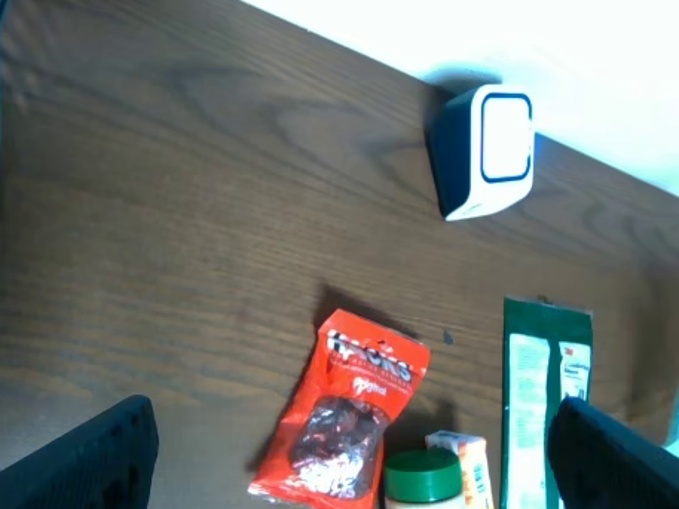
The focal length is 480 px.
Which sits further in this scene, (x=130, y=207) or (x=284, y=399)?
(x=284, y=399)

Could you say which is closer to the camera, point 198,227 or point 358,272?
point 198,227

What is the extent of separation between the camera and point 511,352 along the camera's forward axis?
0.523 meters

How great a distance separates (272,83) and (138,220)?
17.5cm

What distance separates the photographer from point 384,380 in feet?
1.334

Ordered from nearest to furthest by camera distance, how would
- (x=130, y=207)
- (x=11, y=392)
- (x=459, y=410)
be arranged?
(x=11, y=392)
(x=130, y=207)
(x=459, y=410)

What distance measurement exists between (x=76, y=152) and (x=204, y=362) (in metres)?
0.182

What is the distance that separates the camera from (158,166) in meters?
0.381

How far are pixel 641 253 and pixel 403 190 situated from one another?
16.40 inches

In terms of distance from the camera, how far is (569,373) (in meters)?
0.548

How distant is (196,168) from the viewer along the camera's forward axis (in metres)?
0.396

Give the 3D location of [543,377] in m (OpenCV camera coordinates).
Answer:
(0.226, 0.137, 0.529)

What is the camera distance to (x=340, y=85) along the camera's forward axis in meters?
0.479

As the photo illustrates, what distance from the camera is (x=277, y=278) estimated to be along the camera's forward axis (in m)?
0.412

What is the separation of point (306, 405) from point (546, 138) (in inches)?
18.17

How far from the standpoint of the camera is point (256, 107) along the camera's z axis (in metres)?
0.431

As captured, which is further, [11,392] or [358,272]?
[358,272]

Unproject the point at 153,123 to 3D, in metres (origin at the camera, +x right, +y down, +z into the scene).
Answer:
(-0.147, -0.104, 0.385)

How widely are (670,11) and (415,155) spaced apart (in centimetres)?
25.5

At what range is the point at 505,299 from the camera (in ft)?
1.758

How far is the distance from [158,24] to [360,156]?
20.9cm

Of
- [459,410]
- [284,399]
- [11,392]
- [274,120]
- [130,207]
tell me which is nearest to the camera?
[11,392]

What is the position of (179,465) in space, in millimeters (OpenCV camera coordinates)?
(-117, 154, 353)
